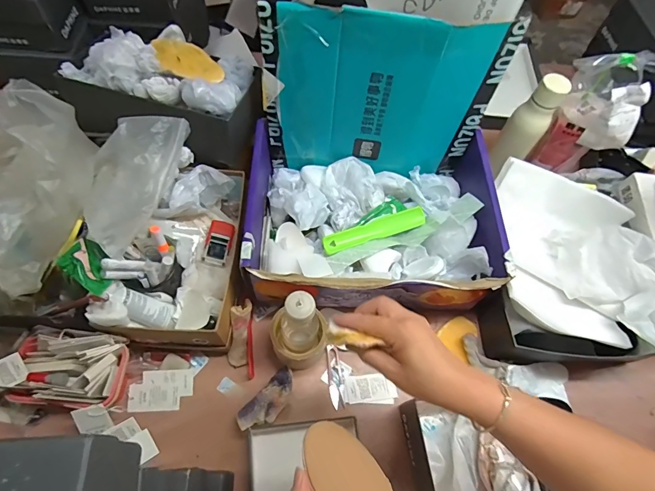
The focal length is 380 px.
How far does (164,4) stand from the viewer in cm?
70.6

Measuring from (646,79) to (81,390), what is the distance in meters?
0.969

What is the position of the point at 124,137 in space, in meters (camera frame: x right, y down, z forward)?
(-0.309, -0.162, 0.578)

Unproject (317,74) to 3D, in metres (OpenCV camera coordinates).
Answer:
(-0.017, -0.261, 0.602)

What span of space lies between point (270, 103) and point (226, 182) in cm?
15.3

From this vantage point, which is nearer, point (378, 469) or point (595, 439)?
point (595, 439)

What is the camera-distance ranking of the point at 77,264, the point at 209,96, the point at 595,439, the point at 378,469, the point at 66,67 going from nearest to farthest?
the point at 595,439 → the point at 378,469 → the point at 77,264 → the point at 209,96 → the point at 66,67

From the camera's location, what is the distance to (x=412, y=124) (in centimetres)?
66.6

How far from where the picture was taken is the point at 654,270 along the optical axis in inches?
23.76

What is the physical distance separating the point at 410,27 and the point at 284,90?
21.4 cm

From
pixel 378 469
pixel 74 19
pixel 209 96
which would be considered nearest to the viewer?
pixel 378 469

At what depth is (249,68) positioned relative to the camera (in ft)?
2.178

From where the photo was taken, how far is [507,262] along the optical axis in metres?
0.567

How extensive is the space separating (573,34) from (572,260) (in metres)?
2.150

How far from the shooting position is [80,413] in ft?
1.697

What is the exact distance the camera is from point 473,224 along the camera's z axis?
650 millimetres

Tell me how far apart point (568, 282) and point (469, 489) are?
13.97 inches

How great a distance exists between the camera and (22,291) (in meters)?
0.519

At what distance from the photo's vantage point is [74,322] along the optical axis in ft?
1.719

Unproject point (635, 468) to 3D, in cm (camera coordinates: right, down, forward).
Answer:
(24.7, 18.0, 29.9)

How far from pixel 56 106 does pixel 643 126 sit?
107.6cm

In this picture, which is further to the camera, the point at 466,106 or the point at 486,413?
the point at 466,106

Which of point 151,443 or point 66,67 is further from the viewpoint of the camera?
point 66,67
